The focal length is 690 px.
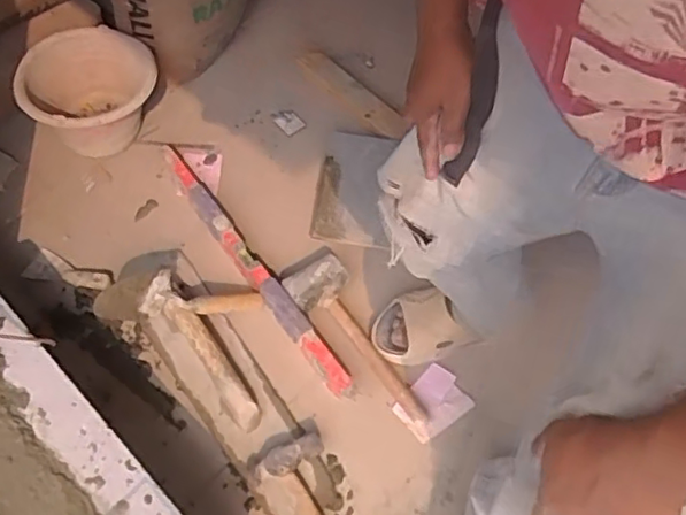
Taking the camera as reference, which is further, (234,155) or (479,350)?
(234,155)

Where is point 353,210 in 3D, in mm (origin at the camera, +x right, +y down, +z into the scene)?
(17, -88, 1269)

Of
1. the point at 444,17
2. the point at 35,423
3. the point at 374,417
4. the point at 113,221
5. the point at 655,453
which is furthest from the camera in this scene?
the point at 113,221

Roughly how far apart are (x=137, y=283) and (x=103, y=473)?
0.31 m

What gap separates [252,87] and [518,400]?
0.81 metres

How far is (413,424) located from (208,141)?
2.198 feet

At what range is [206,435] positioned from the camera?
1074 mm

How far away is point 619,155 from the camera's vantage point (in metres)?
0.39

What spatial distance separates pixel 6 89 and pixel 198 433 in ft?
2.55

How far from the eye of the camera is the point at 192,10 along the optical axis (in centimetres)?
127.7

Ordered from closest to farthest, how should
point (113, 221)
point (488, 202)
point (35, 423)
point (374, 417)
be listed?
point (488, 202) < point (35, 423) < point (374, 417) < point (113, 221)

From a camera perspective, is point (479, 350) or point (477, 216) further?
point (479, 350)

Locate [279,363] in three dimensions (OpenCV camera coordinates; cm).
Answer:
(-10.6, 17.3, 114.8)

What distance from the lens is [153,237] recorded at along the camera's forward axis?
123.9 centimetres

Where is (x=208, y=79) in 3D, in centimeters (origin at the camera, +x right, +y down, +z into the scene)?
(-29.1, -38.4, 143.5)

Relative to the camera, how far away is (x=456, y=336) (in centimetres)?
113.1

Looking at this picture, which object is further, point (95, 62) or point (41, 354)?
point (95, 62)

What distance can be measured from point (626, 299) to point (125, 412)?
0.83 meters

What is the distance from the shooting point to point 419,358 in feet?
3.75

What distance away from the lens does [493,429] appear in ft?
3.62

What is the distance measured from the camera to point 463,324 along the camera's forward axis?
3.685ft

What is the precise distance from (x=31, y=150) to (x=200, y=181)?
36.7 centimetres

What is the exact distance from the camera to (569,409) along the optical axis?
551mm
